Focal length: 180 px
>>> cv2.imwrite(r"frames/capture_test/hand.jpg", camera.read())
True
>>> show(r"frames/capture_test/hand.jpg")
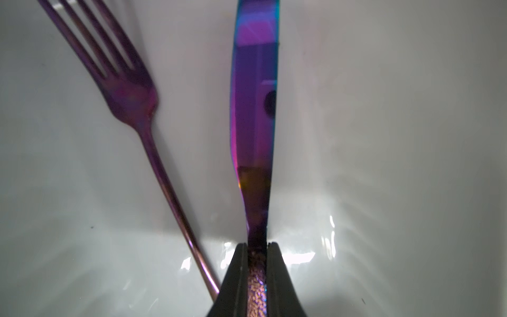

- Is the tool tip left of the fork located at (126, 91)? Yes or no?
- No.
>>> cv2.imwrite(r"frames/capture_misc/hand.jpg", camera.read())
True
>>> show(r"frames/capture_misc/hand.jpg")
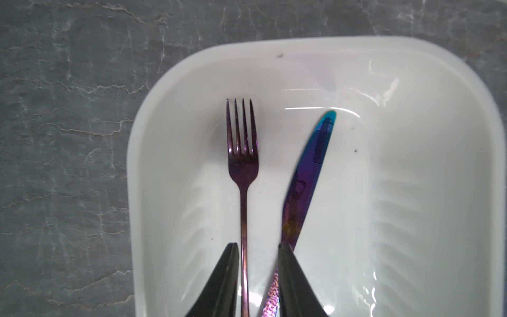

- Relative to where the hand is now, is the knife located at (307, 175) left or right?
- I'd say right.
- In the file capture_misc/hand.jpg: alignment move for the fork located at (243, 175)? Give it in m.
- That's 0.009 metres left and 0.010 metres up.
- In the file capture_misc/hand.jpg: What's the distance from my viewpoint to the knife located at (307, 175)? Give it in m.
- Somewhere near 0.139 metres.
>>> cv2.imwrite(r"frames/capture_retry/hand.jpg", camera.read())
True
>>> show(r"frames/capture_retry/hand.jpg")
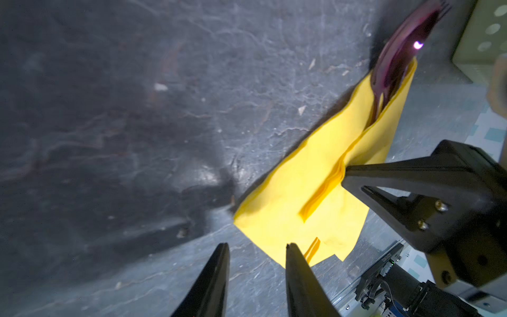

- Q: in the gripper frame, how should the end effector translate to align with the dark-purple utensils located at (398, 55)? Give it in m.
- About 0.100 metres right and 0.089 metres up.
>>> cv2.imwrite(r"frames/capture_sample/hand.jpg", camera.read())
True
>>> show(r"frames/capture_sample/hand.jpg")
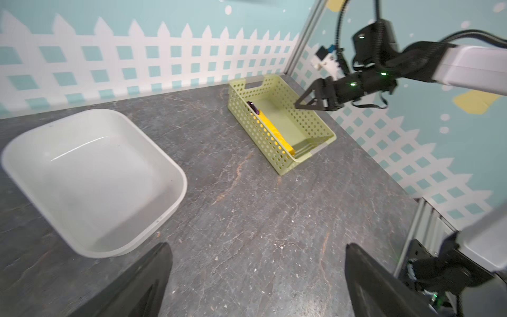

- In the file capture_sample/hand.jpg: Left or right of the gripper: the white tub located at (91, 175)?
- Left, as far as I can tell.
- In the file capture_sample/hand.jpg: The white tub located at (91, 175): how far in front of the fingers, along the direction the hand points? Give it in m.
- Something like 0.217 metres.
